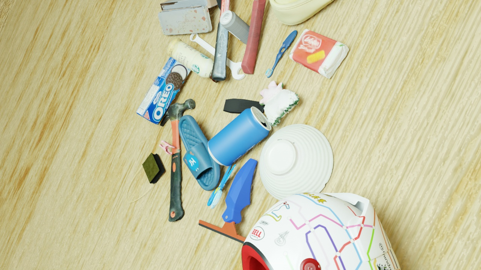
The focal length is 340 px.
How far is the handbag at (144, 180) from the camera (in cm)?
102.1
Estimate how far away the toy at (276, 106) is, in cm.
79.8
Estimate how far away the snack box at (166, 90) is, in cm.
100.4
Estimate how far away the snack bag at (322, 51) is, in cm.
76.8
